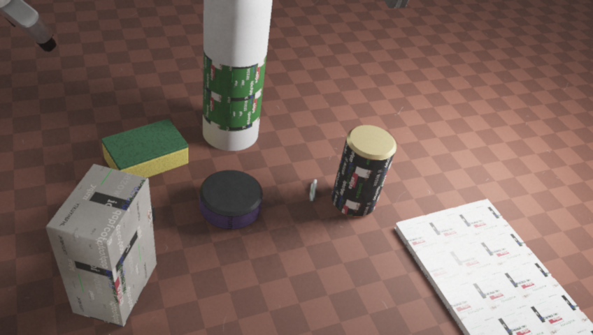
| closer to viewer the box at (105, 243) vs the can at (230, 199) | box |
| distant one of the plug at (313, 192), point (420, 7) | point (420, 7) |
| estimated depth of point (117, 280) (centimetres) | 53.2 |
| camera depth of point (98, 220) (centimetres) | 49.9 |
